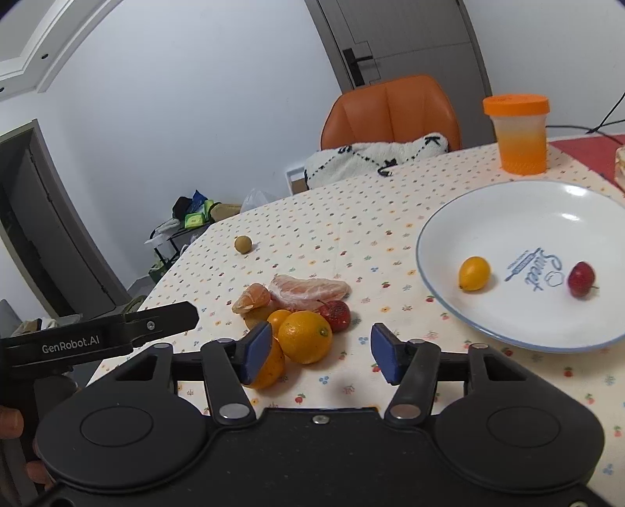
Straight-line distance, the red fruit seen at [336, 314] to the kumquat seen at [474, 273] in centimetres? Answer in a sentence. The straight-line distance between the red fruit seen at [336, 314] and the kumquat seen at [474, 273] is 10.9 centimetres.
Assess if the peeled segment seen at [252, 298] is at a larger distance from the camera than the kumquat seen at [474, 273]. Yep.
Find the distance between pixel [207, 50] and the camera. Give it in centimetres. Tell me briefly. Pixel [207, 50] is at a depth of 136.6 centimetres.
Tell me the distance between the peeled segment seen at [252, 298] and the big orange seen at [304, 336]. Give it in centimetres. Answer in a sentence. The direct distance between the peeled segment seen at [252, 298] and the big orange seen at [304, 336] works out to 6.9 centimetres.
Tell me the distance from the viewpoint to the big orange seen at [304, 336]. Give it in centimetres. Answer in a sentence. Measured from the camera, the big orange seen at [304, 336] is 19.7 centimetres away.
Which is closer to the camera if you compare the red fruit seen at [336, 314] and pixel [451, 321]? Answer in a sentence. Of the red fruit seen at [336, 314] and pixel [451, 321], the shallower in depth is pixel [451, 321].
